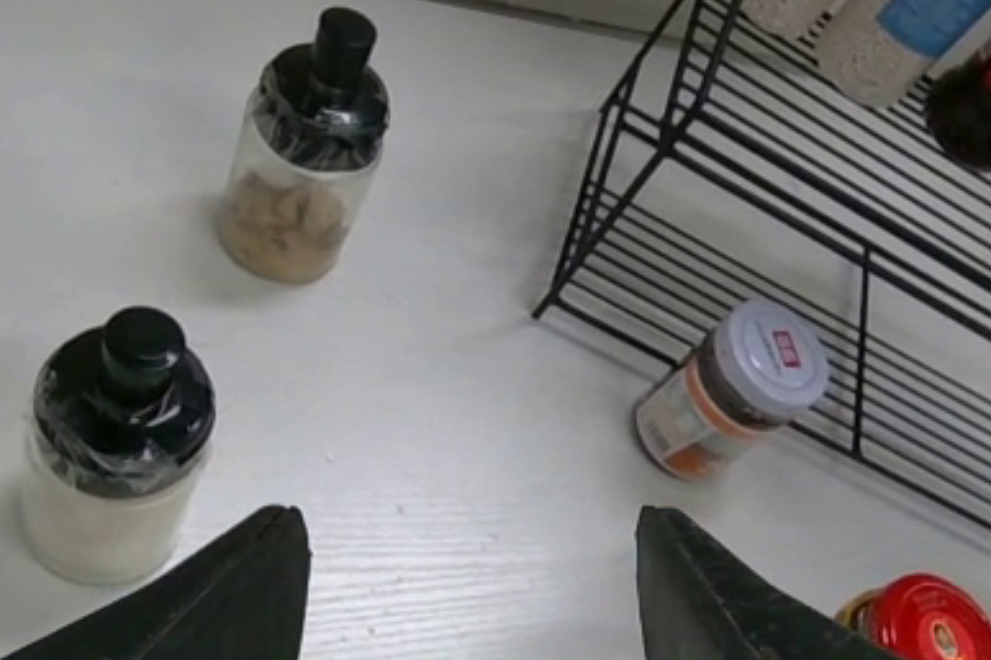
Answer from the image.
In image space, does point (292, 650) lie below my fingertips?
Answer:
yes
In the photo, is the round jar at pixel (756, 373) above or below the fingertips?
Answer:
above
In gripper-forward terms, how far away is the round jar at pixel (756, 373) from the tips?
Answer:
239 mm
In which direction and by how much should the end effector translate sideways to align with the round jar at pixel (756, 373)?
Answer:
right: 125 mm
